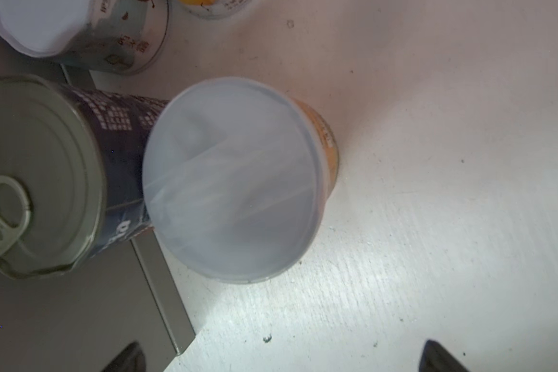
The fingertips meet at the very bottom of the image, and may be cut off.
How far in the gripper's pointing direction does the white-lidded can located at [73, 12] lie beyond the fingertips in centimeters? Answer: Approximately 11.8 cm.
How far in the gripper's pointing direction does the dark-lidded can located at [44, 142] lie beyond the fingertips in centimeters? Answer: Approximately 5.1 cm.
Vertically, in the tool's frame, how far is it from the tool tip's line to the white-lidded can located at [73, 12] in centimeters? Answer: Up by 8.4 cm.
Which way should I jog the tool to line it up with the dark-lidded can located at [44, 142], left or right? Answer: Left.
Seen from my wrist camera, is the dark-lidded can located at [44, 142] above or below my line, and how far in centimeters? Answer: Up by 4.4 cm.
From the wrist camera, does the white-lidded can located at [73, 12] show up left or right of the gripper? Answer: Left.
